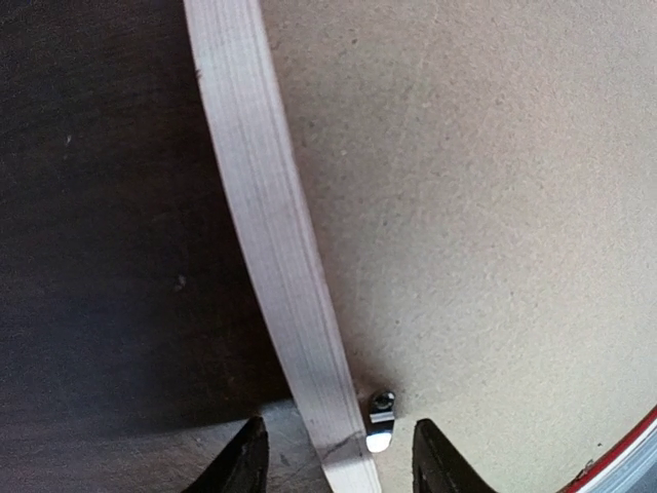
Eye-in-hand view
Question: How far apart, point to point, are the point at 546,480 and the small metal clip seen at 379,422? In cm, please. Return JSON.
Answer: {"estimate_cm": 15.2}

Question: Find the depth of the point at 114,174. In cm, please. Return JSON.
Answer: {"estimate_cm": 7.3}

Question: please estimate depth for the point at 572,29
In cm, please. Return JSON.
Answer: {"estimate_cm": 8.6}

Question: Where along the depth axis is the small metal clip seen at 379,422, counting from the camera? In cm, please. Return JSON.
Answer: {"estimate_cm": 10.3}

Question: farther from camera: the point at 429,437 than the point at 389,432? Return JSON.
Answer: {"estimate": false}

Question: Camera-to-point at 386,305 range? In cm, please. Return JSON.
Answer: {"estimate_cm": 9.4}

